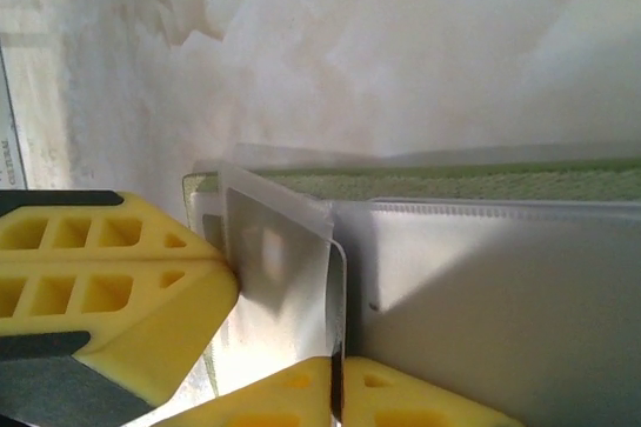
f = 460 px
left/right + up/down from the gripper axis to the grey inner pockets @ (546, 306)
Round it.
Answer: Right: 3 cm, then up: 3 cm
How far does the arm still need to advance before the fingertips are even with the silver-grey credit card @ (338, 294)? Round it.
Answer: 1 cm
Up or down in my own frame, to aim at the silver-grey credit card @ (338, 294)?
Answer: Up
